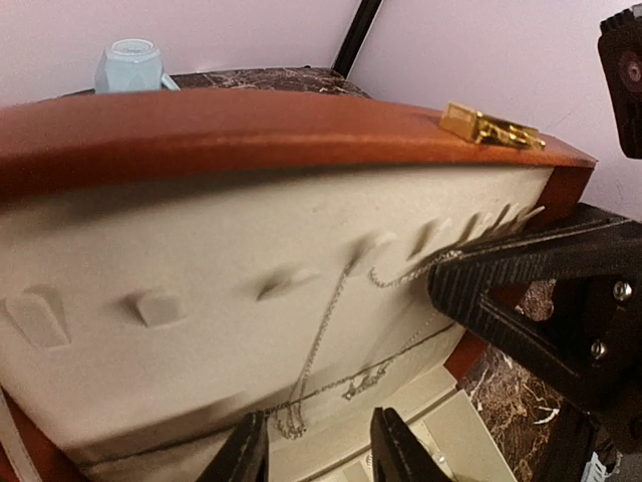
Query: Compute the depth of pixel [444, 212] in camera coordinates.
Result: ~9.2 cm
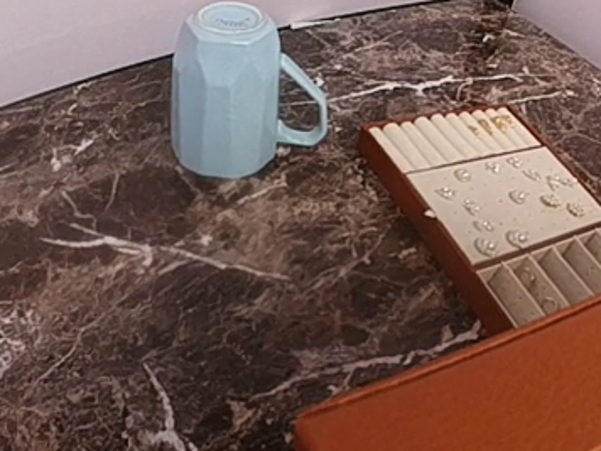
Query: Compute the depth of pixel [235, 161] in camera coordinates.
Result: ~41.4 cm
